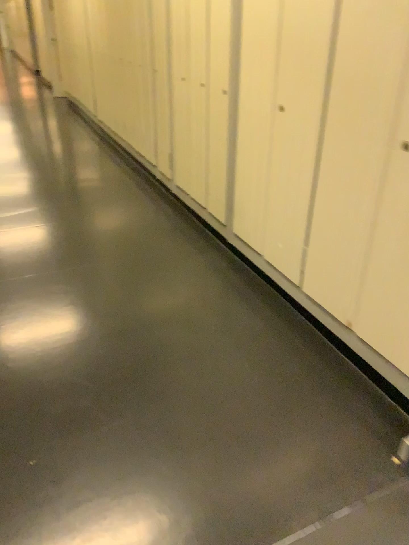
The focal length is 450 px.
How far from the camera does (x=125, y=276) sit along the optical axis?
265cm

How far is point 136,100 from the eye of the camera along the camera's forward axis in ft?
13.0

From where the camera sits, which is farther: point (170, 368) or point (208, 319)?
point (208, 319)

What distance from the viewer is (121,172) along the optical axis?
14.3 ft

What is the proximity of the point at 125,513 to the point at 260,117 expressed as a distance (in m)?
1.77

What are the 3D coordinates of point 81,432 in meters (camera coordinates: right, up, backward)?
(-0.45, -0.61, -1.65)

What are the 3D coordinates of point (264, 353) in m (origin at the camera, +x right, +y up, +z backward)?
(0.28, -0.40, -2.06)

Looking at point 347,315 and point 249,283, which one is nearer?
point 347,315

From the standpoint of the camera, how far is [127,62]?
3967mm

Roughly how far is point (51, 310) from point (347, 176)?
157 cm

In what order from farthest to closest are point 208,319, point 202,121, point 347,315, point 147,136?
point 147,136 → point 202,121 → point 208,319 → point 347,315

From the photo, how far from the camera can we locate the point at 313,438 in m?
1.65

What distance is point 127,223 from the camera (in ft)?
10.9

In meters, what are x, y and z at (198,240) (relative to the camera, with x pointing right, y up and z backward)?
(-0.04, 0.18, -3.09)

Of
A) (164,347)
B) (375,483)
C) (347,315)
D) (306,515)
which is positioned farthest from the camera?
(164,347)

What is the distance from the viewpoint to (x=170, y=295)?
2477 millimetres

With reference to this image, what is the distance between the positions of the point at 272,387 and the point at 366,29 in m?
1.36

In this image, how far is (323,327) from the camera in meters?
2.08

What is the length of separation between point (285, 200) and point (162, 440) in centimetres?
119

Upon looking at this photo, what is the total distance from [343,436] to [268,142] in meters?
1.34

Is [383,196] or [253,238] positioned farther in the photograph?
[253,238]

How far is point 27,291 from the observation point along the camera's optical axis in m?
2.49

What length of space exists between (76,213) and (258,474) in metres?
2.55
